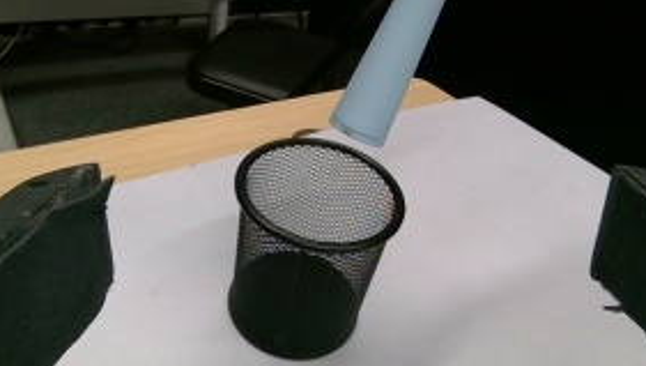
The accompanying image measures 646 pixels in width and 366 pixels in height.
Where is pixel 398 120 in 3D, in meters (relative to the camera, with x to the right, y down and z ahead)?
(0.083, -0.068, 0.544)

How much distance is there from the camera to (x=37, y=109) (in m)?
1.527

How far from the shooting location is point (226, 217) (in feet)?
1.229

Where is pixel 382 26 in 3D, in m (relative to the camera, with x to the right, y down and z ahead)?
(0.029, -0.075, 0.238)

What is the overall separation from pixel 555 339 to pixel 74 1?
5.233ft

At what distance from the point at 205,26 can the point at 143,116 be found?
82.3cm

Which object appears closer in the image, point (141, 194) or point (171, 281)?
point (171, 281)

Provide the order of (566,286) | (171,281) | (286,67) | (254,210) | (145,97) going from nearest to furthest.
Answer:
(254,210) → (171,281) → (566,286) → (286,67) → (145,97)

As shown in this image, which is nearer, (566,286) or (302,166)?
(302,166)

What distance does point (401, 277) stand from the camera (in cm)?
35.9

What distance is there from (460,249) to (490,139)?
202 millimetres

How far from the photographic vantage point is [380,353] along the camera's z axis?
0.306 metres

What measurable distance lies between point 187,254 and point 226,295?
0.142ft

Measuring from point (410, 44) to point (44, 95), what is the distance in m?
1.657

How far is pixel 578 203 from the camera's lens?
483 millimetres

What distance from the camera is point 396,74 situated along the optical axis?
236mm

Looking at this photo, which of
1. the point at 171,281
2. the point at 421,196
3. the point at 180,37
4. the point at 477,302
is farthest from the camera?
the point at 180,37

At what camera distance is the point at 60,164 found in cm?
41.7

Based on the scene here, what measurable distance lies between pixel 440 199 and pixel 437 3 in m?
0.239

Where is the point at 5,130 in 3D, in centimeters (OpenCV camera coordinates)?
(-87.5, -14.6, 136.0)

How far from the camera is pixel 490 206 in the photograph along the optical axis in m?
0.451

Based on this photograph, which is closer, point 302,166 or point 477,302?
point 302,166

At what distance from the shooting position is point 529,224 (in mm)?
440
